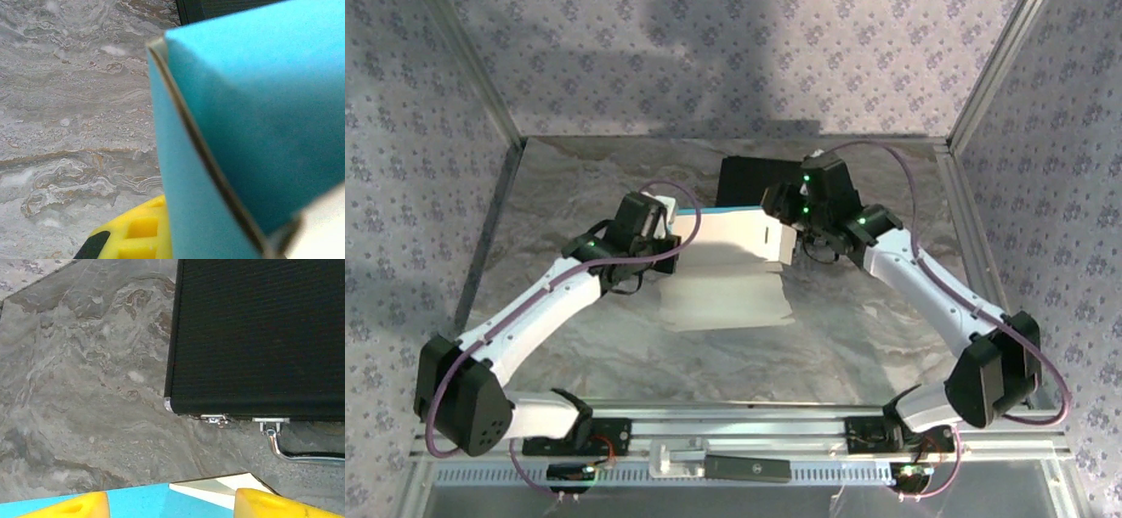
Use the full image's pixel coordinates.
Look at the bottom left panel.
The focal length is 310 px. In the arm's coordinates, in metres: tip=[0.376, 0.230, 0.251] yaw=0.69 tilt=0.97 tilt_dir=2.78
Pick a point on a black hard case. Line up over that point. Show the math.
Black hard case: pixel (304, 306)
Spot straight below the gripper: (213, 504)
Error right in the picture ≈ 0.020 m
Error up in the picture ≈ 0.150 m
Picture right, in the arm's axes = (cos(yaw), sin(yaw)) = (cos(0.69), sin(0.69)) = (0.771, 0.637)
Picture up, in the arm's axes = (-sin(yaw), cos(yaw)) = (-0.637, 0.771)
Move = error right · picture right + error up · picture up = 0.020 · (0.771, 0.637) + 0.150 · (-0.637, 0.771) = (-0.080, 0.128) m
New position = tip + move = (0.376, 0.230) + (-0.080, 0.128) = (0.296, 0.358) m
Distance to move = √((-0.080)² + 0.128²) = 0.151 m
Already lined up (within 0.02 m)? 0.151 ≥ 0.02, so no
